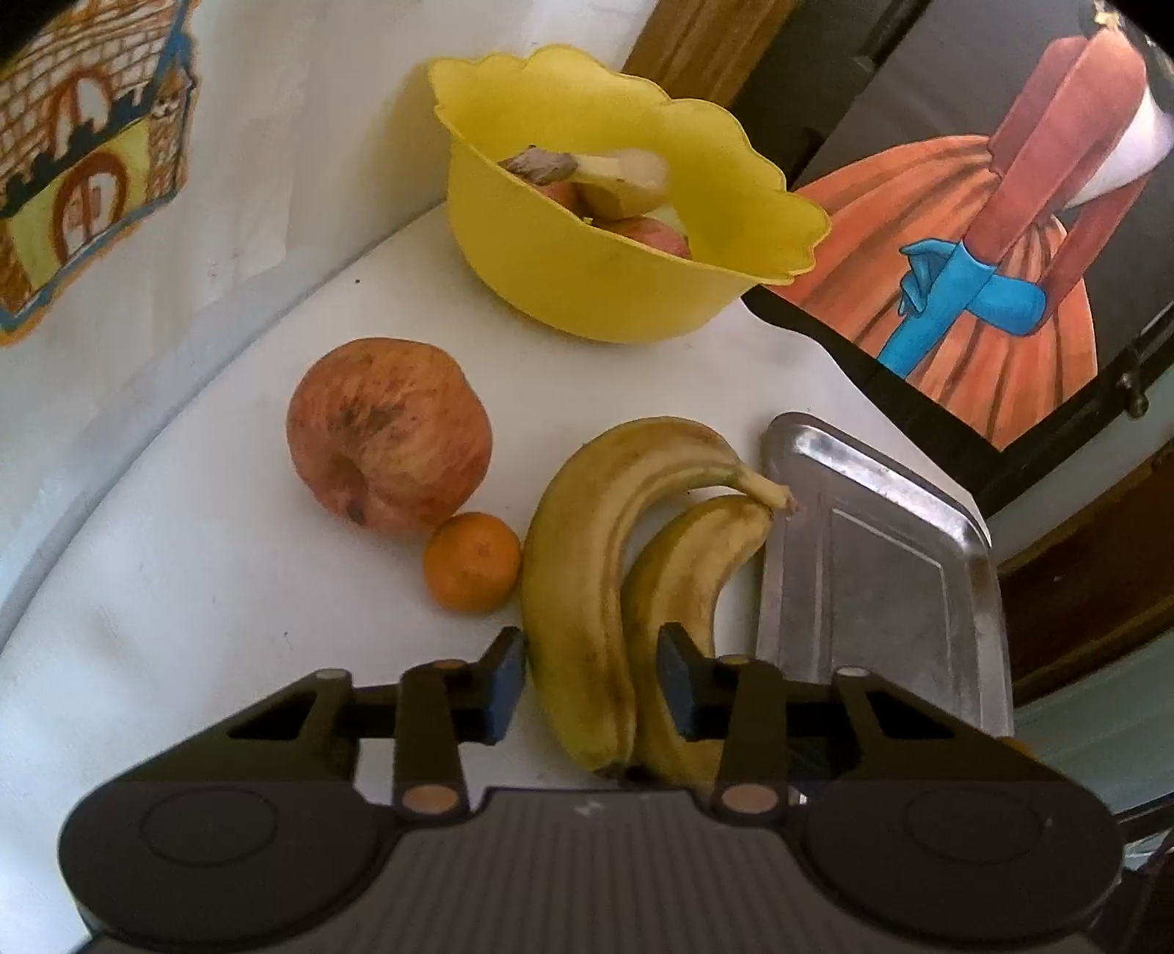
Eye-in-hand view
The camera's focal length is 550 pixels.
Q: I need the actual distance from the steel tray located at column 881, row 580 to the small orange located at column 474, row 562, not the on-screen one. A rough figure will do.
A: 0.23 meters.
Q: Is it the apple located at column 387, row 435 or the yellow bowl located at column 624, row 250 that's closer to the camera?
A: The apple.
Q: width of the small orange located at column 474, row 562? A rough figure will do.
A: 0.03 meters.
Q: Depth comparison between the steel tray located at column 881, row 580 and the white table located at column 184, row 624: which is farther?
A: The steel tray.
